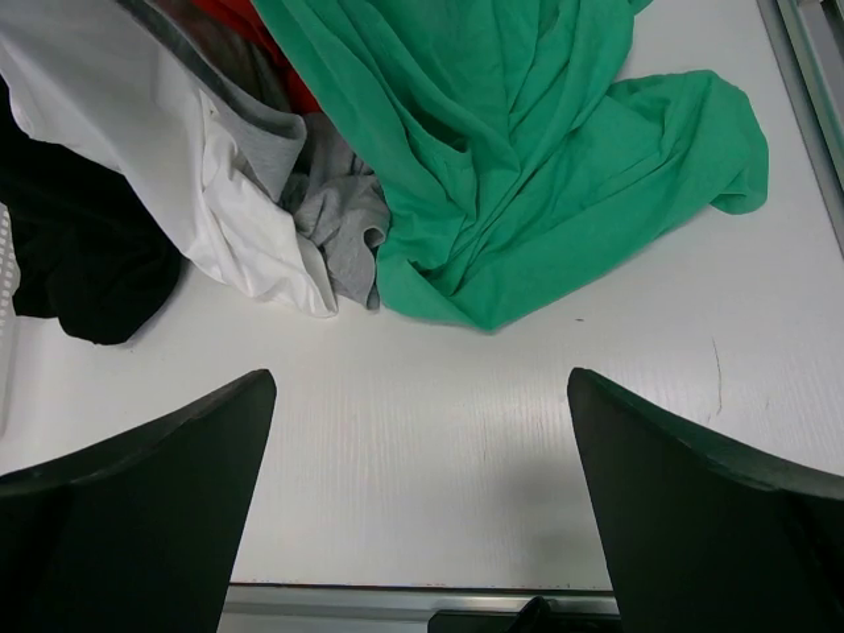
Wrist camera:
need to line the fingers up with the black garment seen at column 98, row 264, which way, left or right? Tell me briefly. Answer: Confirmed: left.
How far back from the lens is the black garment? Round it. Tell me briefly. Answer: Maybe 0.47 metres.
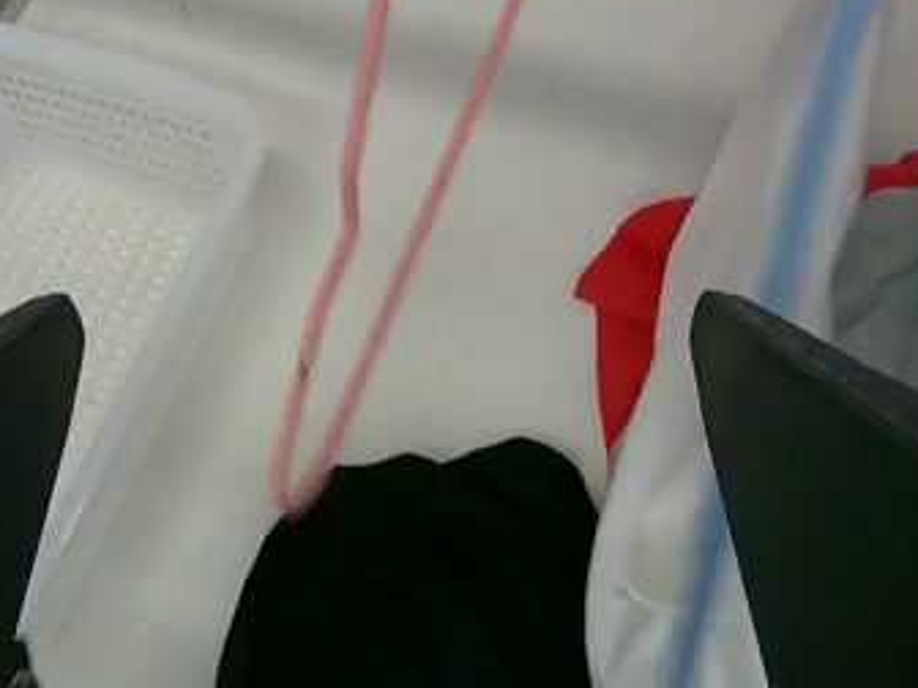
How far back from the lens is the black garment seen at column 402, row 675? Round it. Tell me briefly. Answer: Maybe 0.48 metres.
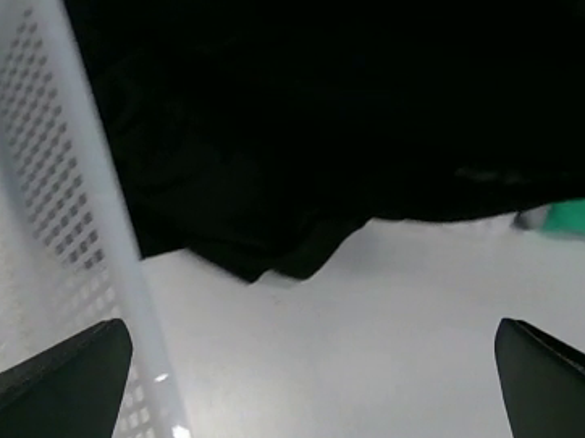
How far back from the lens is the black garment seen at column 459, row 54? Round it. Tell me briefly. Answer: Maybe 0.34 metres.
